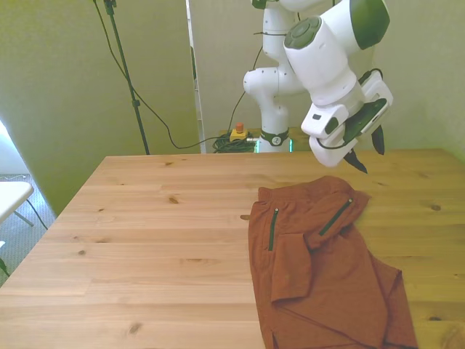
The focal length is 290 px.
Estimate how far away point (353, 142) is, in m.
0.574
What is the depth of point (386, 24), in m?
0.497
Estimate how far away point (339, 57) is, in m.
0.466
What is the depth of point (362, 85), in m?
0.553
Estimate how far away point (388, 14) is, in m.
0.489
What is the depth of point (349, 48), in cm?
52.1
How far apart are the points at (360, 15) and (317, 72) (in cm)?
12.4
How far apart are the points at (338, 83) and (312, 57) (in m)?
0.068
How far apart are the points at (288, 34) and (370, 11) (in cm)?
14.1
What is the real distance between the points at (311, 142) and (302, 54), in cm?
16.6
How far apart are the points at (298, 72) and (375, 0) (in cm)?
16.8
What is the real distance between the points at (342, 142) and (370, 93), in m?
0.103
